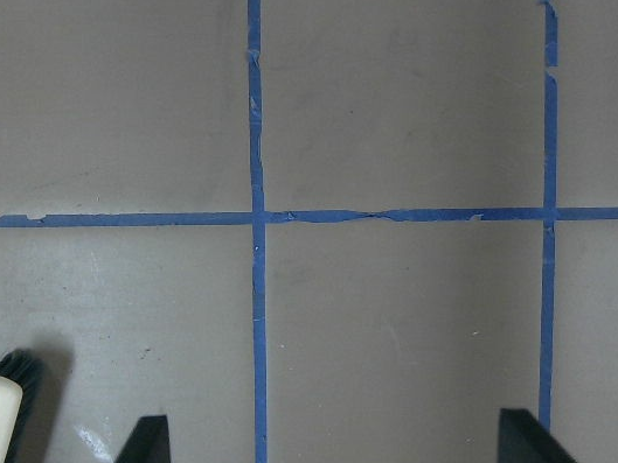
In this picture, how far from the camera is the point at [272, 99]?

43.6cm

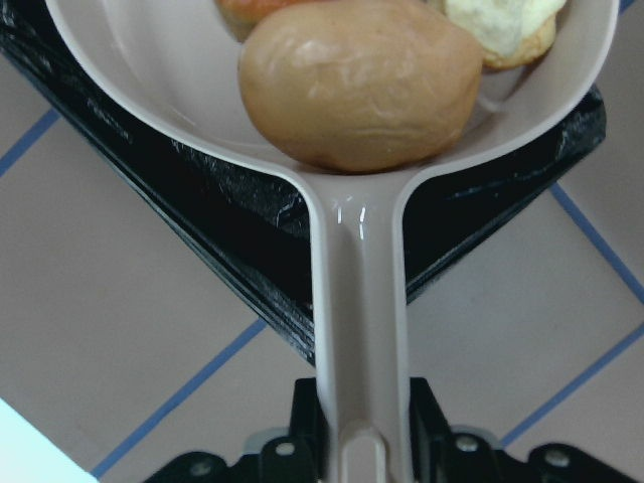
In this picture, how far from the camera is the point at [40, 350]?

39.7cm

